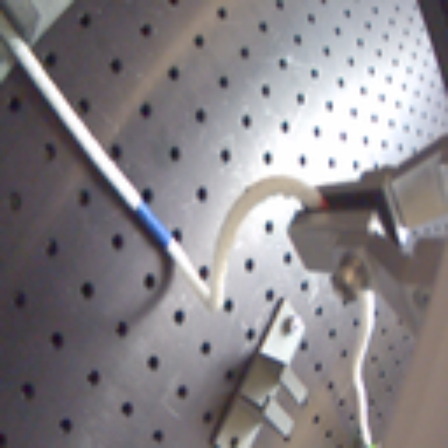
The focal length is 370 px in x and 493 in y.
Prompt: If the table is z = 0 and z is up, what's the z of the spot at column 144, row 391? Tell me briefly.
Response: Its height is 0.000 m.

